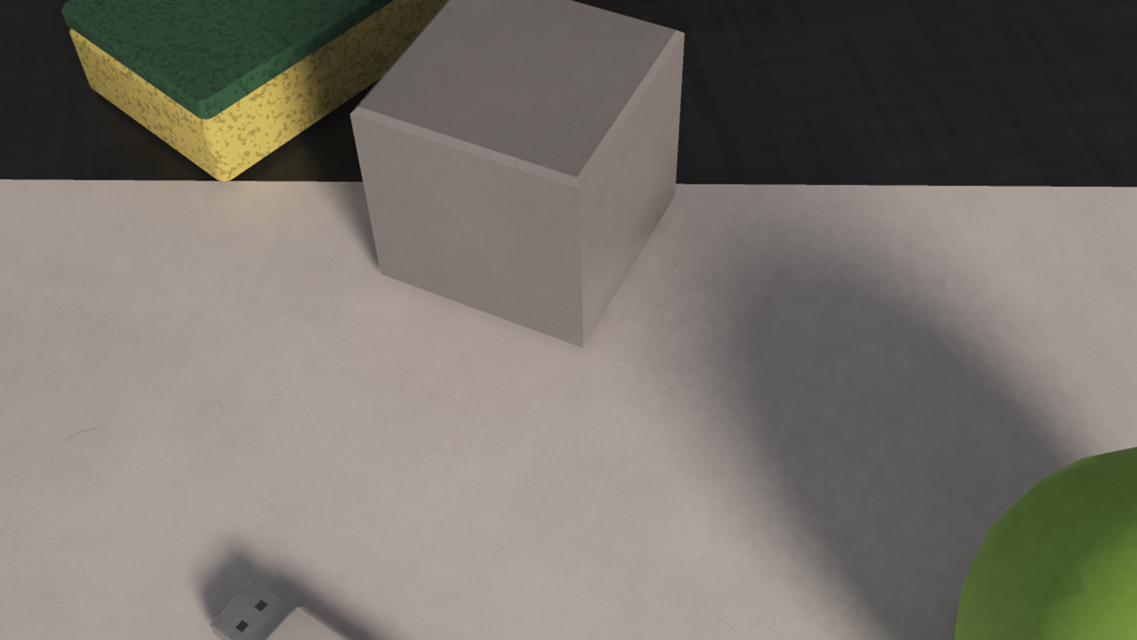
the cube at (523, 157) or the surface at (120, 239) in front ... the cube at (523, 157)
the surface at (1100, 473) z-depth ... 21.7 centimeters
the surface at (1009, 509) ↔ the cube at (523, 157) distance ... 11.5 centimeters
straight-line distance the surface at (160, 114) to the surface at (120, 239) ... 3.5 centimeters
